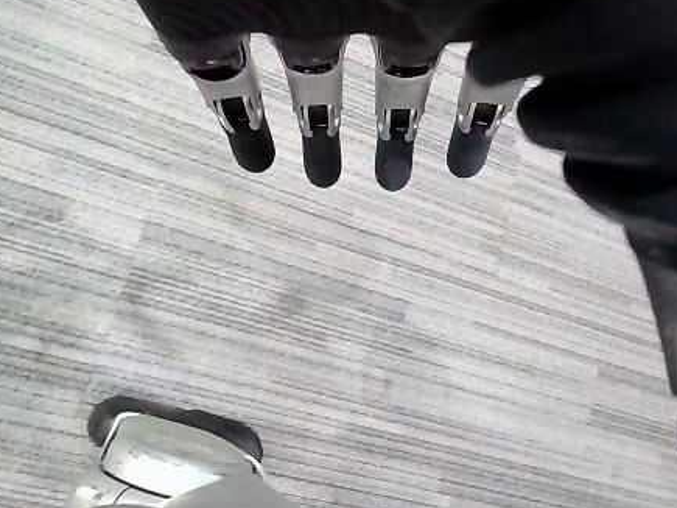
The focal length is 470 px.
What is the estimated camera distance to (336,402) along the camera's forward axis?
55.1cm

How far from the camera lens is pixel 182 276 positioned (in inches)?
21.85

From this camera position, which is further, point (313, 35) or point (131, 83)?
point (131, 83)

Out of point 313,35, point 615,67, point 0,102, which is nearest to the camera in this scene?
point 615,67

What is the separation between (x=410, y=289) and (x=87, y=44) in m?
0.470

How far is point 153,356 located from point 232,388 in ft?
0.302

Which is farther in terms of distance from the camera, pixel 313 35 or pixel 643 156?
pixel 313 35

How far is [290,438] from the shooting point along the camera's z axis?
536 mm

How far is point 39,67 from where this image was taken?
0.579 metres

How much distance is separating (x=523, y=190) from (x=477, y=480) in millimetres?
387

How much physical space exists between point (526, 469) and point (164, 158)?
59.4cm

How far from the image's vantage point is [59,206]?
1.836 ft

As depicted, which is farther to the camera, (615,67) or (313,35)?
(313,35)

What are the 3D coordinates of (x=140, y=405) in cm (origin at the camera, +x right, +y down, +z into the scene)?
(-21.2, 16.5, 52.0)

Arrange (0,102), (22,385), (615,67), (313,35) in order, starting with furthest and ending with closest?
(0,102)
(22,385)
(313,35)
(615,67)

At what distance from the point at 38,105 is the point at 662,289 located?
2.143 feet

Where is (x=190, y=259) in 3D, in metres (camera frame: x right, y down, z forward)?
(-0.168, 0.008, 0.562)

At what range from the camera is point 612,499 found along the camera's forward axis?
60.3 cm

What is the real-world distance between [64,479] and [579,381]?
0.627 m

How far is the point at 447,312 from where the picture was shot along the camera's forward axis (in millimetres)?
595

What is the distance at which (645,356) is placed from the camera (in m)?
0.644

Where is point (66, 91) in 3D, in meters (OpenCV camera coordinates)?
(-0.305, -0.181, 0.580)

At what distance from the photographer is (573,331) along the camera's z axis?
0.626 metres
